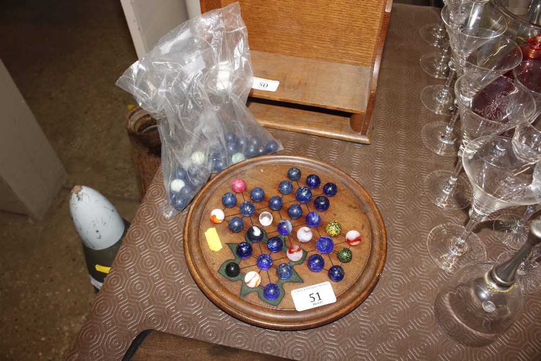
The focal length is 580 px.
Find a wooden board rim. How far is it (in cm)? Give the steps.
Pixel: (271, 313)
Opposite edges: (185, 253), (383, 264)
Apparent size = √((383 - 185)² + (264 - 253)²) = 198 px
Real size ≈ 21.8 cm
Depth = focal length × real size / apparent size = 580 × 21.8 / 198 = 63.9 cm
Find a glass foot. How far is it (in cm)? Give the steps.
Pixel: (448, 251)
Opposite edges: (426, 241), (486, 256)
Apparent size = √((486 - 426)² + (256 - 241)²) = 62 px
Real size ≈ 7.4 cm
Depth = focal length × real size / apparent size = 580 × 7.4 / 62 = 69.2 cm
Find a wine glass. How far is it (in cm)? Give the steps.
Pixel: (477, 121)
Opposite edges: (437, 204), (506, 77)
Apparent size = √((506 - 437)² + (204 - 77)²) = 145 px
Real size ≈ 17.2 cm
Depth = focal length × real size / apparent size = 580 × 17.2 / 145 = 68.8 cm
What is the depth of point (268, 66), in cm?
81.8
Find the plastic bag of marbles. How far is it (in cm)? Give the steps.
Pixel: (199, 102)
Opposite edges: (179, 211), (202, 14)
Apparent size = √((202 - 179)² + (211 - 14)²) = 198 px
Real size ≈ 24.0 cm
Depth = focal length × real size / apparent size = 580 × 24.0 / 198 = 70.3 cm
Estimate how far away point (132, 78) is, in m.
0.664
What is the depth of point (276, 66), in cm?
81.8
